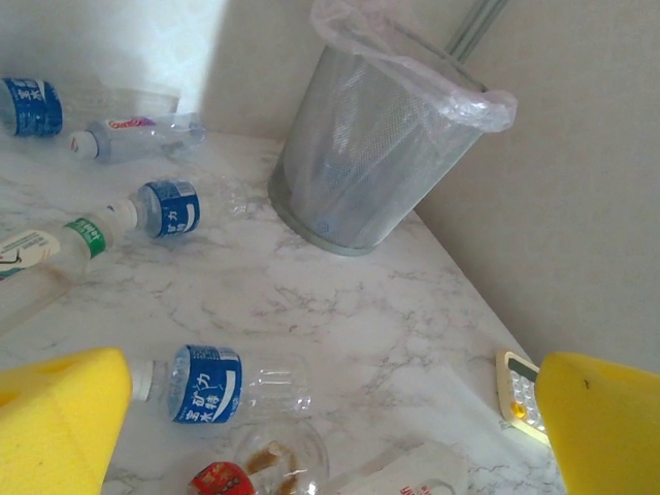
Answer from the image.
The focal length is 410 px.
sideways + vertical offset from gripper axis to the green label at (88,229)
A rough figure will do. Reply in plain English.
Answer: In the gripper's own frame, pointing the fingers straight at the green label at (88,229) calls for a shift of 0.23 metres to the left and 0.10 metres down.
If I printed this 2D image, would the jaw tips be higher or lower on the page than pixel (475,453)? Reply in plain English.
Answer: The jaw tips are higher in the 2D image.
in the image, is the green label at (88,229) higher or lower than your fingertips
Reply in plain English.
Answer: In the image, the green label at (88,229) appears higher than the fingertips.
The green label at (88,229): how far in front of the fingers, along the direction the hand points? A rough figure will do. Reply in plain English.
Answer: 0.27 metres along the approach axis.
